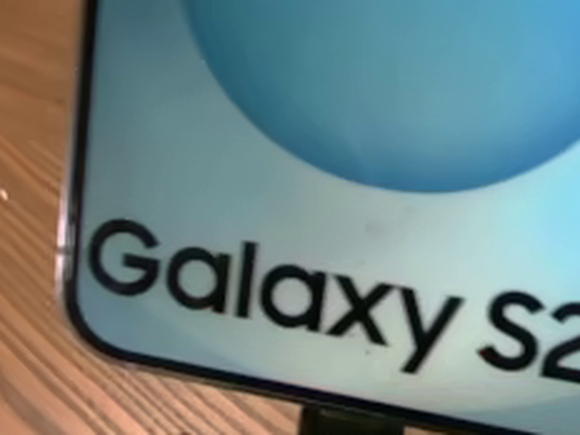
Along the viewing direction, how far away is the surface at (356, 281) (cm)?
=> Approximately 8.0 centimetres
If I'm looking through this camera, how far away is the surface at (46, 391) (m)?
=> Approximately 0.425 metres
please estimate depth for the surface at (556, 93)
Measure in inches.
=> Approximately 3.0 inches
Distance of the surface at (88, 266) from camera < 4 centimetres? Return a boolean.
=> False
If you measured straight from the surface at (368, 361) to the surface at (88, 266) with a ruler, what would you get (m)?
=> Approximately 0.031 metres
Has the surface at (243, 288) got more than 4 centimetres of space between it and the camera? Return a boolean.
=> True
